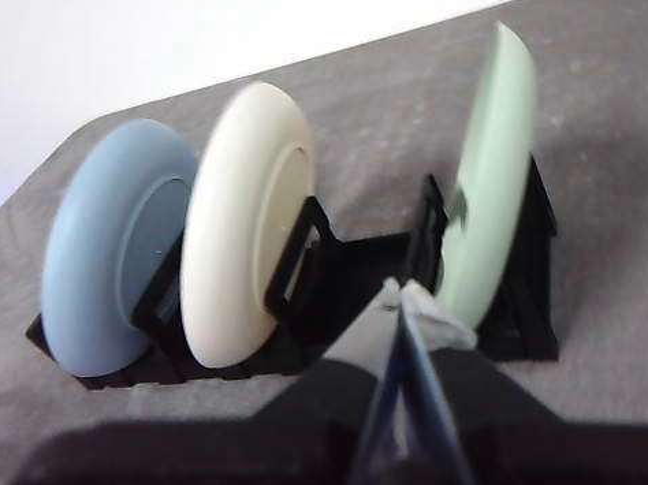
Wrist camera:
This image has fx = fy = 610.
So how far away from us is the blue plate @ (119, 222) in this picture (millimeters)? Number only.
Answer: 422
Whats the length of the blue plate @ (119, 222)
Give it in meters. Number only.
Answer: 0.191
